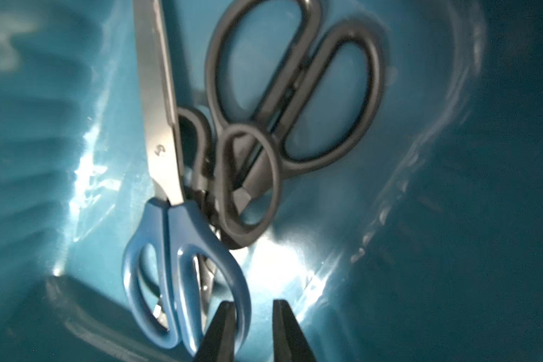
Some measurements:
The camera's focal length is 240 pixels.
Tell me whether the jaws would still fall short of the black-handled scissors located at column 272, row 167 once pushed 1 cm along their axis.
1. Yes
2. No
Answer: 1.
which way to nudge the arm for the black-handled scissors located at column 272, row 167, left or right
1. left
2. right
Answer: 2.
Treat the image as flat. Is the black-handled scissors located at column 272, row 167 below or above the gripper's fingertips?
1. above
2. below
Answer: 1.
